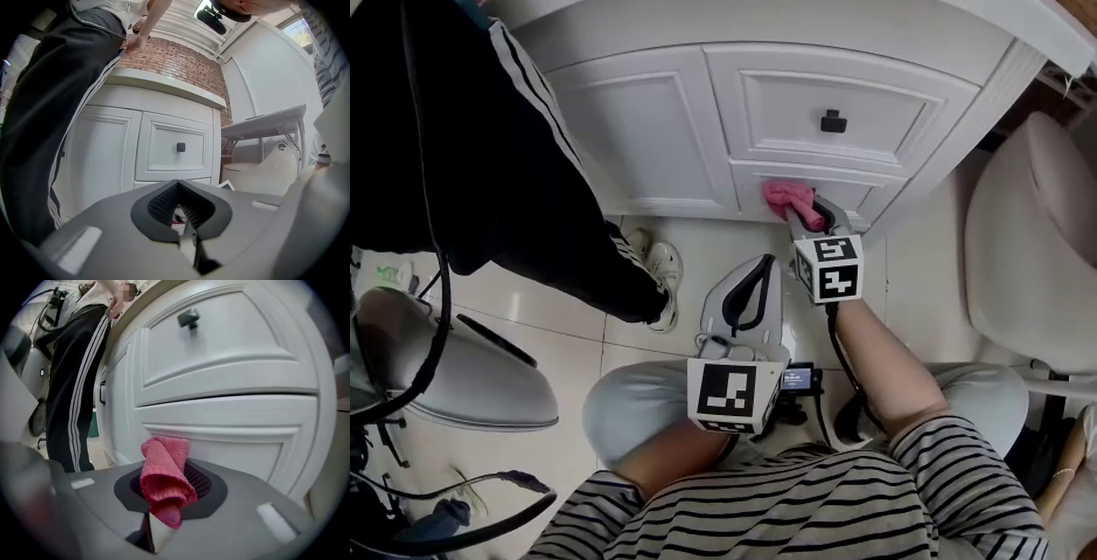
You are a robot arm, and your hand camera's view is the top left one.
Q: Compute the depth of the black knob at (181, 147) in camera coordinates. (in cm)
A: 27.4 cm
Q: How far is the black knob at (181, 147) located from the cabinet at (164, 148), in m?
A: 0.055 m
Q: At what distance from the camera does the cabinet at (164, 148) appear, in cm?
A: 27.5 cm
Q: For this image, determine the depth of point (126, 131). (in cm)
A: 23.7 cm
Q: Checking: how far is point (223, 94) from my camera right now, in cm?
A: 115.2 cm
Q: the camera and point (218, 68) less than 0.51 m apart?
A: no
